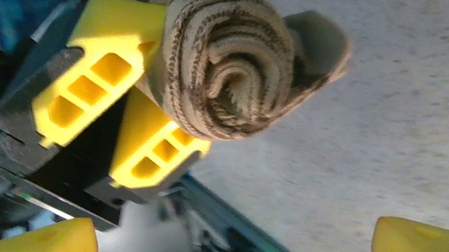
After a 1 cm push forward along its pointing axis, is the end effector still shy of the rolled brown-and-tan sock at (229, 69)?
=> Yes.
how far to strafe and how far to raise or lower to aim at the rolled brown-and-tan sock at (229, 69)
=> 0.2 cm to the left, 4.0 cm up.
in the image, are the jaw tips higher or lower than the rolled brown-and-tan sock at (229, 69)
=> Lower.
